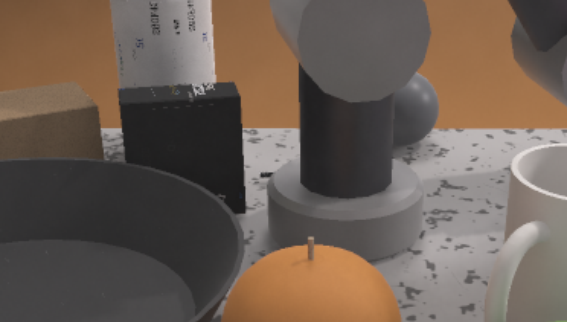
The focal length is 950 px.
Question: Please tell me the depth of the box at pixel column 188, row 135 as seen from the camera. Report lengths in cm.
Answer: 58.7cm

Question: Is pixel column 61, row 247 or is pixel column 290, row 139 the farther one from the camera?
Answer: pixel column 290, row 139

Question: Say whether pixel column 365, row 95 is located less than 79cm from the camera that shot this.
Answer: yes

